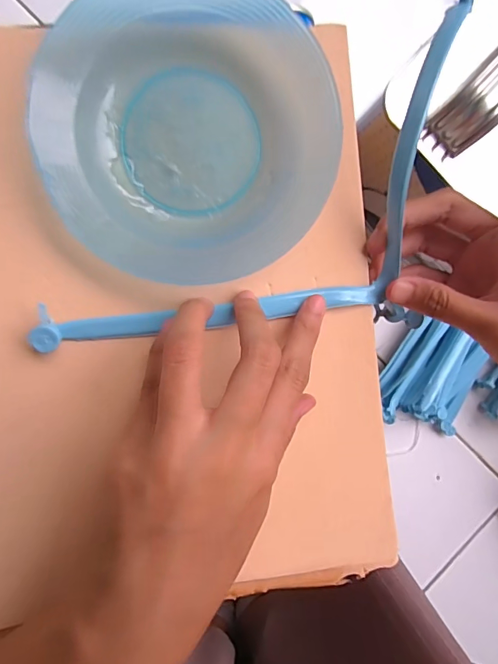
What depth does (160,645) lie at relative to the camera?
158 mm

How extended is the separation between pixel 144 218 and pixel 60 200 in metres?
0.036

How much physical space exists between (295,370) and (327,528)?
0.094 metres

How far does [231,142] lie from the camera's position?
0.194 metres

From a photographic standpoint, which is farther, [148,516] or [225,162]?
[225,162]

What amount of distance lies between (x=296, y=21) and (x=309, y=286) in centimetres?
11.7

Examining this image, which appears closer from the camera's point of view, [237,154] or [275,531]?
[237,154]

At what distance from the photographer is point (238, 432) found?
0.530ft

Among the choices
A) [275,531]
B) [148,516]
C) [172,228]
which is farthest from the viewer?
[275,531]

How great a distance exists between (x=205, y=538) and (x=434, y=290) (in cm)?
15.0

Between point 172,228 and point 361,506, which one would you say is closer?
point 172,228

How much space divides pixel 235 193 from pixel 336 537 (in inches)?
7.24

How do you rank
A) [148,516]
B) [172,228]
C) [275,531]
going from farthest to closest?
1. [275,531]
2. [172,228]
3. [148,516]

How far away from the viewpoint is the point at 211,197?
0.199 meters

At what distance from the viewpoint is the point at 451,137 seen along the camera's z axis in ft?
0.718

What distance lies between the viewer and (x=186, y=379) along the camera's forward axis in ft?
0.522

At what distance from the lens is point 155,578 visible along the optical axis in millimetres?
156

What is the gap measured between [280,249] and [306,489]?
0.412 feet

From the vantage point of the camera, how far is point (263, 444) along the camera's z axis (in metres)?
0.172

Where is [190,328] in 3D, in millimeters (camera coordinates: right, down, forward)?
(-24, -2, 168)

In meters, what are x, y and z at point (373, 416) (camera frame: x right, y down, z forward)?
(0.066, 0.044, 0.220)

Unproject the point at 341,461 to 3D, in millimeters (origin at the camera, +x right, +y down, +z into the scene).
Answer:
(49, 68, 221)

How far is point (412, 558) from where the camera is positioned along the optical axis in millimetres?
508
